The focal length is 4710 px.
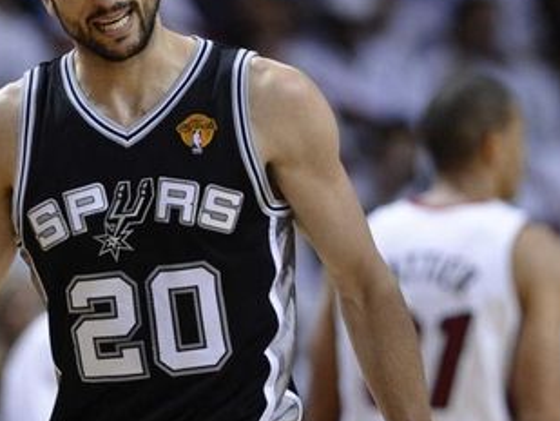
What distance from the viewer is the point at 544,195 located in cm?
3117

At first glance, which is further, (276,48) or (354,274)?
(276,48)

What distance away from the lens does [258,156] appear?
1168 cm

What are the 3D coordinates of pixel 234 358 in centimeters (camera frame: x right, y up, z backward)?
(-11, -36, -1160)

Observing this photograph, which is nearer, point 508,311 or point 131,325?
point 131,325

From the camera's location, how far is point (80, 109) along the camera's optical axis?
39.3ft

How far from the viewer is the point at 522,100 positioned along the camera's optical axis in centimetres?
3208

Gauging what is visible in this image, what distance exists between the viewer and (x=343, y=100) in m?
31.3

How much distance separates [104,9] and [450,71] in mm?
20247

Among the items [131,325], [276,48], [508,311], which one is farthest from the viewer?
[276,48]

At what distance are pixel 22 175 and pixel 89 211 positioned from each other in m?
0.27

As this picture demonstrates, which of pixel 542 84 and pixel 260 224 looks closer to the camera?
pixel 260 224

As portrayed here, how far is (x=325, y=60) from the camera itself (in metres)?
32.0

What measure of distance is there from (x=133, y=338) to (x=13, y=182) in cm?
62

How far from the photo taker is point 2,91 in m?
12.1

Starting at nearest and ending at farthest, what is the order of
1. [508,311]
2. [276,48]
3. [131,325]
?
[131,325]
[508,311]
[276,48]

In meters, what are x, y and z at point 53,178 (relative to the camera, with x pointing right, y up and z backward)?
(-0.57, 0.08, -11.86)

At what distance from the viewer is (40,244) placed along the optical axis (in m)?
11.9

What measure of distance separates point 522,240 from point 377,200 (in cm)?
1270

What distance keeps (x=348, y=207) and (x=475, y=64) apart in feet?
66.1

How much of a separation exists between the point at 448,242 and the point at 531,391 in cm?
59

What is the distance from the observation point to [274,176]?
38.5 feet

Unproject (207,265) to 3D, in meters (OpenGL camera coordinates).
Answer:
(-0.18, -0.14, -11.66)
